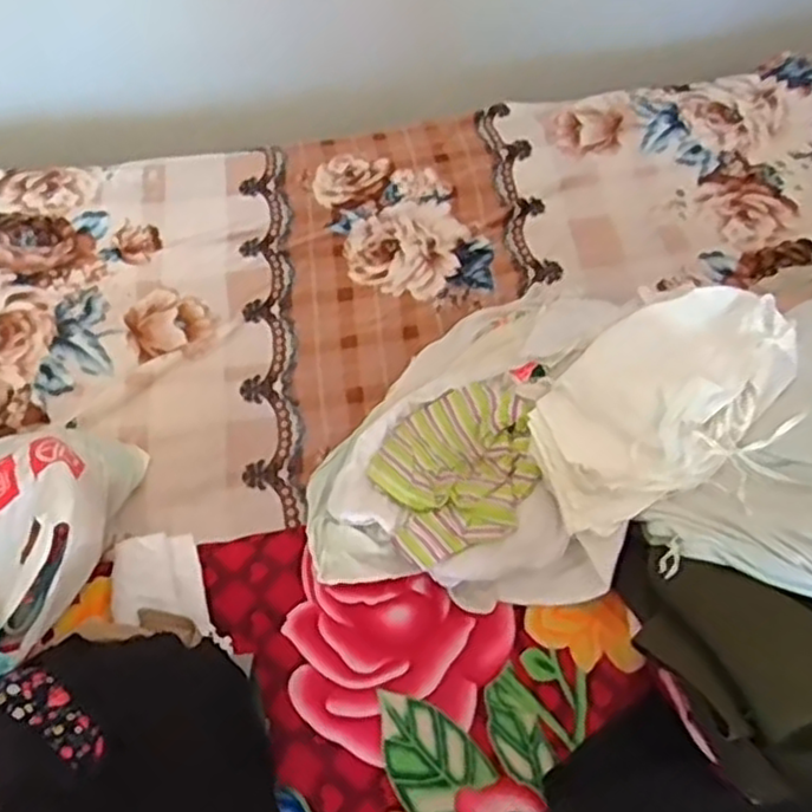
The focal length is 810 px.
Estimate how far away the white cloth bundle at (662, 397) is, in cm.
97.5
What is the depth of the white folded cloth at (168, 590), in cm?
95.2
